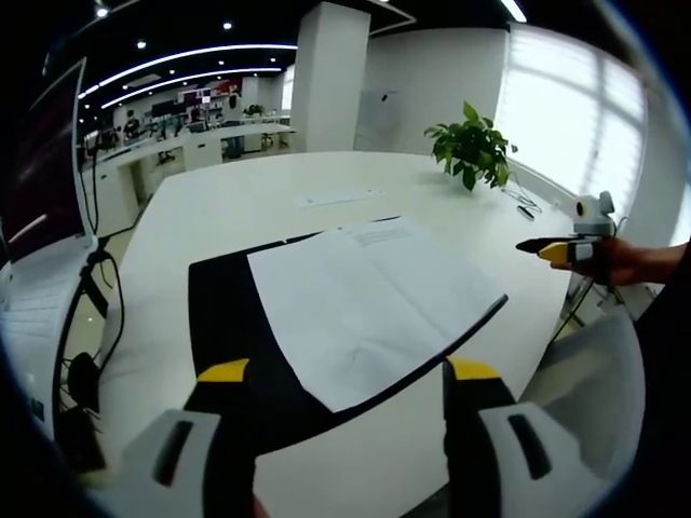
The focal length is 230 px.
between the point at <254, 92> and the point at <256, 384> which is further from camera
the point at <254, 92>
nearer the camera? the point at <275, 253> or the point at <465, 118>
the point at <275, 253>
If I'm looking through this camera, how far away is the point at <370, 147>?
3.33 meters
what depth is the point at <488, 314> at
0.32 meters
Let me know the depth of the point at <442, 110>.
2.16 meters
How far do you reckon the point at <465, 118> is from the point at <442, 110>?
0.34 meters
